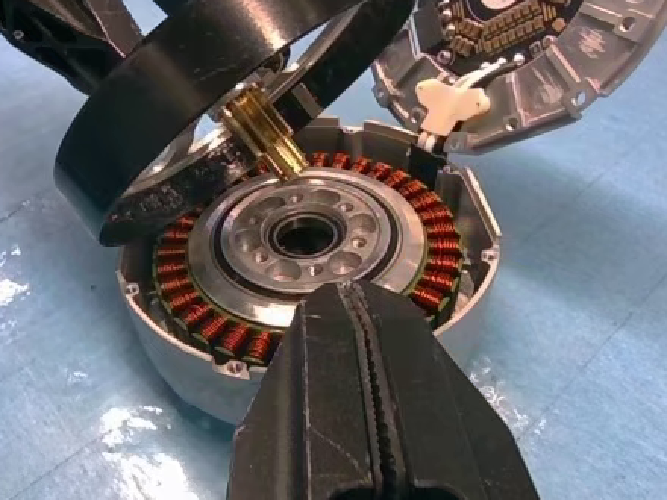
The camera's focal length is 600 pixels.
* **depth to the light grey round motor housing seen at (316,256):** 148 millimeters
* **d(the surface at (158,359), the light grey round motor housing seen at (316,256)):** 45 millimeters
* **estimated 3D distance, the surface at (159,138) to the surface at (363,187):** 76 millimeters
